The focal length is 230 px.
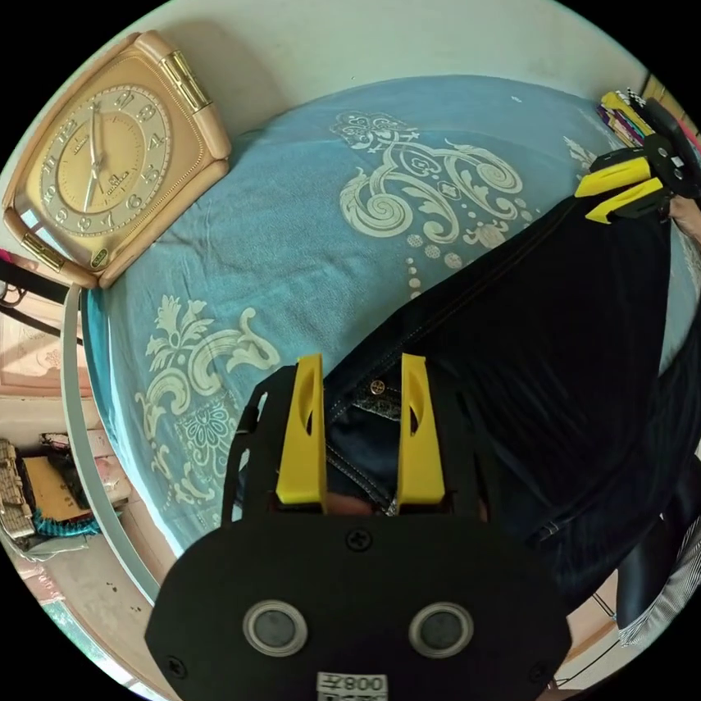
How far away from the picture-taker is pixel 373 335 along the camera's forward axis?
0.272 meters

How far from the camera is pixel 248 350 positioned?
0.339 meters

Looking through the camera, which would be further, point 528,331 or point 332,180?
point 332,180

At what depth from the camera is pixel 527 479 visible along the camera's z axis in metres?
0.227

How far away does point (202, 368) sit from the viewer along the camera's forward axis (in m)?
0.349

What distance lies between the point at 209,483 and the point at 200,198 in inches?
23.81

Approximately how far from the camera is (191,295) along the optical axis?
37.1cm

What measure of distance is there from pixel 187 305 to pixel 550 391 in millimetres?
612

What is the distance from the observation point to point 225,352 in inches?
13.59

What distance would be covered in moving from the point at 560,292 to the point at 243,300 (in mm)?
491

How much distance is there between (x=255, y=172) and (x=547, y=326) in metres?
0.603

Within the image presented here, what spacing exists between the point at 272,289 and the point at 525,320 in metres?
0.367

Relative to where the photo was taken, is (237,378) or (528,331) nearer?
(528,331)

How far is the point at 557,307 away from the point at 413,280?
0.724 feet

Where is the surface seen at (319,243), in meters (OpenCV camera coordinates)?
(-0.050, -0.167, 0.340)

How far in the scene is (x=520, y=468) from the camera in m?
0.233

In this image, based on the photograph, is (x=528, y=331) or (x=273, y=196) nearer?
(x=528, y=331)

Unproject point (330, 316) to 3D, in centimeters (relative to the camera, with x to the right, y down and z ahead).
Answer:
(-2.9, -4.9, 32.4)

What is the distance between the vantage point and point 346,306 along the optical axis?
1.055 ft

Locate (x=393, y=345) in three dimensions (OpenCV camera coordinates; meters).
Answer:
(0.049, -0.006, 0.263)

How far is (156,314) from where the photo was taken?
0.384 metres
